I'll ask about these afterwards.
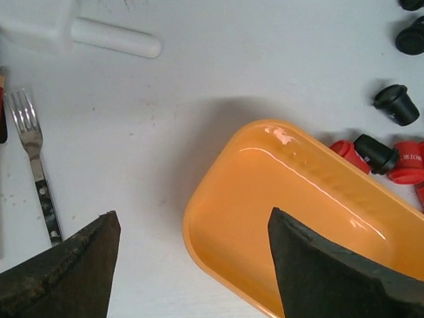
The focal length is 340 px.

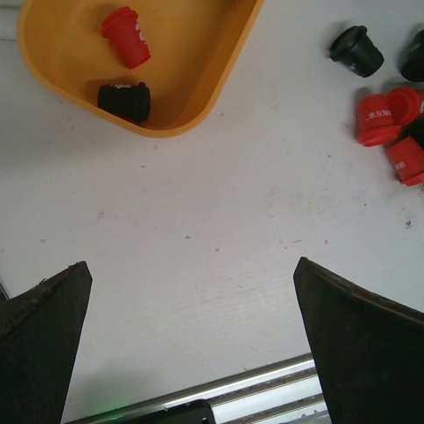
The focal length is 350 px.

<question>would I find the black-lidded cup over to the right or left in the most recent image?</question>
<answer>right</answer>
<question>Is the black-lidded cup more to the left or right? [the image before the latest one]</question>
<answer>right</answer>
